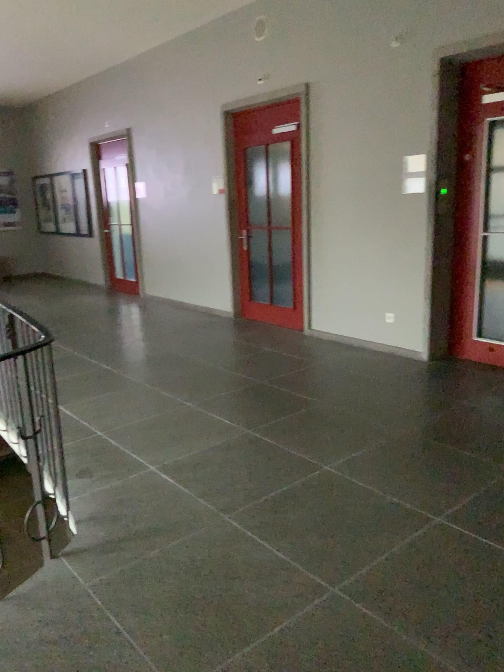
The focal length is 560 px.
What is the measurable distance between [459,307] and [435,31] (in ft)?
7.06

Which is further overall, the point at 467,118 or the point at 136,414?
the point at 467,118

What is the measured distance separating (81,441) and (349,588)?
202 cm

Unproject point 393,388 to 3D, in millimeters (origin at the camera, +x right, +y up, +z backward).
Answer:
(1068, -448, -4172)

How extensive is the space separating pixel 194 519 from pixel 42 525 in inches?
26.0

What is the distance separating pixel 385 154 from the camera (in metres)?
4.71

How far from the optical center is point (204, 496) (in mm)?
2777

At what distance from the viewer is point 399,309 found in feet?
16.1

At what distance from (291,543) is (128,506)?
0.83 meters

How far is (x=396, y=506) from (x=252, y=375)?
216 centimetres

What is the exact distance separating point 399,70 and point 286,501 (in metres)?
3.55

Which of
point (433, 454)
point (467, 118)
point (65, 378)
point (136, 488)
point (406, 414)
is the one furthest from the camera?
point (65, 378)

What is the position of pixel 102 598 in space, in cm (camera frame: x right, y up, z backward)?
(-55, -100, -208)

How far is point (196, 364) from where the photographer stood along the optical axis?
495 centimetres

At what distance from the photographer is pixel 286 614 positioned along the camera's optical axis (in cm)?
196

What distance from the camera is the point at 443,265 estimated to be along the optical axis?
15.6 feet

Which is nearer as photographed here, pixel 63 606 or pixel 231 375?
pixel 63 606

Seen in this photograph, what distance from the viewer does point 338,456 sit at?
3131mm

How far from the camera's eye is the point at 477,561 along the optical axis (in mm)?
2205

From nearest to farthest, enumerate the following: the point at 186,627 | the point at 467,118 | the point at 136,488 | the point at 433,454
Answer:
the point at 186,627 → the point at 136,488 → the point at 433,454 → the point at 467,118

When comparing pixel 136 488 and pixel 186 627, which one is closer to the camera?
pixel 186 627

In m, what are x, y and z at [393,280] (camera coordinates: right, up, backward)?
(1.25, 0.42, -4.89)

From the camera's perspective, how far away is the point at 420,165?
4.51 metres
